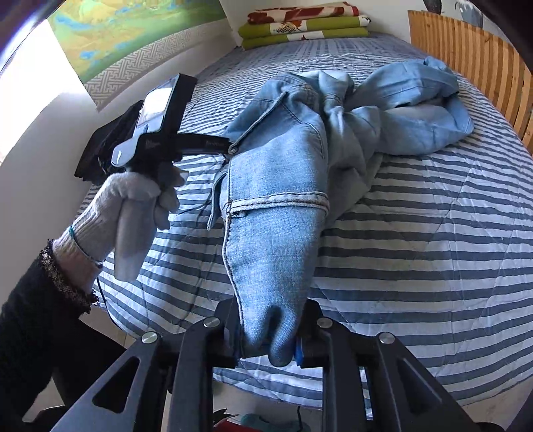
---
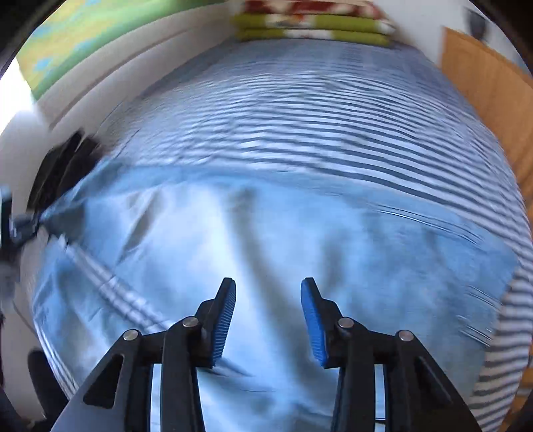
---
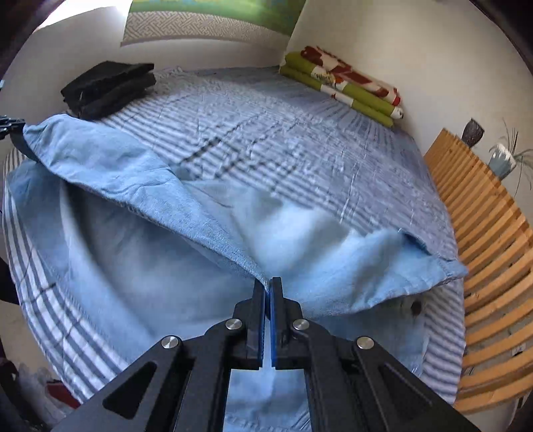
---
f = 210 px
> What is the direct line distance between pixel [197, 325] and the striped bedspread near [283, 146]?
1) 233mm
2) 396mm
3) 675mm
2
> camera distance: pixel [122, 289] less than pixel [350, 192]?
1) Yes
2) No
1
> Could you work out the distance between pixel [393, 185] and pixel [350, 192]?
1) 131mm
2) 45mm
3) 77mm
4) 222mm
4
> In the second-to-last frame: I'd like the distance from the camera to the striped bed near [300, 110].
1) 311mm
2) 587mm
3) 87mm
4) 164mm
1
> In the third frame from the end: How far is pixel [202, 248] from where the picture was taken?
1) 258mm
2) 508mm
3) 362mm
1
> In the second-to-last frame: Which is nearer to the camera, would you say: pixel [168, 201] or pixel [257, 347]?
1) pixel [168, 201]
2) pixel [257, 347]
2
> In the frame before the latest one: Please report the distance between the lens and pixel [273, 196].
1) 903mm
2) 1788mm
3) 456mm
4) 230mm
4
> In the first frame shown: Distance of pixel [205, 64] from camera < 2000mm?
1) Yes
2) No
1
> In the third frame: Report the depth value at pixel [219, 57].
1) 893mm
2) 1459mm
1
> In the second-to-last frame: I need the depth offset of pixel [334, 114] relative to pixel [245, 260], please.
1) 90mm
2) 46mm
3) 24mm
1
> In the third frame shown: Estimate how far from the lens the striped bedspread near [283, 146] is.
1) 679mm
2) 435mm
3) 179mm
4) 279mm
2
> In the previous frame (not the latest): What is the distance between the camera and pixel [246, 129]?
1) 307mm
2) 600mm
1
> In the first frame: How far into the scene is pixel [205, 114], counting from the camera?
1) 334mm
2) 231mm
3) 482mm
3
